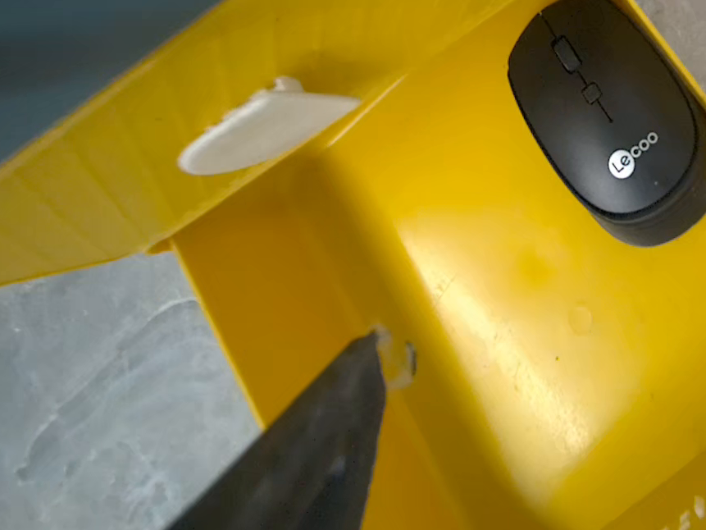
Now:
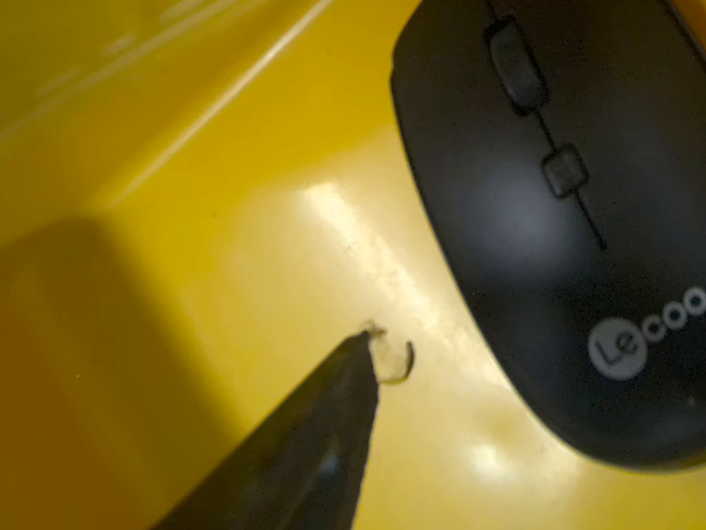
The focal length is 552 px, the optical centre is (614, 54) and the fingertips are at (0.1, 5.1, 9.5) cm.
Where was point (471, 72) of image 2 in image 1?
[546, 61]
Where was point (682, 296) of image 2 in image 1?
[646, 136]
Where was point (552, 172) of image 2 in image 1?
[586, 94]
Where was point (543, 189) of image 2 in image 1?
[584, 102]
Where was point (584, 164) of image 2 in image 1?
[600, 88]
